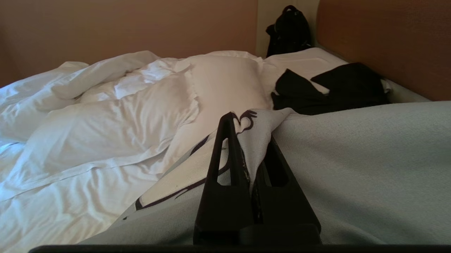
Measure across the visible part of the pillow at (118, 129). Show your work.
Actual span ≈ 72.6 cm
Endpoints: (18, 160), (197, 105)
Span in pixels = √((197 − 18)² + (160 − 105)²) = 187 px
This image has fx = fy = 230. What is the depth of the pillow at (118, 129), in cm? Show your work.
Distance = focal length × actual span / span in pixels = 230 × 72.6 / 187 = 89.3 cm
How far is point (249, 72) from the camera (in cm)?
104.0
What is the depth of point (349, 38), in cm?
120.8
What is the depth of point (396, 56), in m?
0.892
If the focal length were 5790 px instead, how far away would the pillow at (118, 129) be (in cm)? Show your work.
Distance = focal length × actual span / span in pixels = 5790 × 72.6 / 187 = 2247.9 cm
